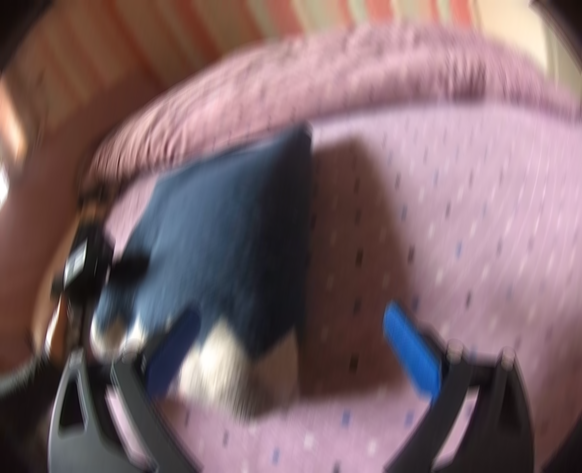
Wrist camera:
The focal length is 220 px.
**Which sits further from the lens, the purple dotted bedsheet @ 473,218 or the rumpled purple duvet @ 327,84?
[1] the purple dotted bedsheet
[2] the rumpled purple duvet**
2

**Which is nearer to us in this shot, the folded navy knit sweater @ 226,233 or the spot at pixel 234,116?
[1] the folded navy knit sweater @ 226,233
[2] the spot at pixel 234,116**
1

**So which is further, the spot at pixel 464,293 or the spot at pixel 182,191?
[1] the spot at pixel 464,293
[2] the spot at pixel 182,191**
2

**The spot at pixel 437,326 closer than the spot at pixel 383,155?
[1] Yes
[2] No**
1

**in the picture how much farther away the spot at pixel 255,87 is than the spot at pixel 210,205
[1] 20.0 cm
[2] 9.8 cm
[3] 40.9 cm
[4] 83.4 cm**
1

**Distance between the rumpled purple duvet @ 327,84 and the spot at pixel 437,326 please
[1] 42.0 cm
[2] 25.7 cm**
1

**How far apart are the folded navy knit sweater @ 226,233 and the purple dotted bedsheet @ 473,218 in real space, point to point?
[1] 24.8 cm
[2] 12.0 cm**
1

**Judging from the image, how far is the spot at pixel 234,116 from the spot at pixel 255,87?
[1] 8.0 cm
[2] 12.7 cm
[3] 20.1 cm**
1

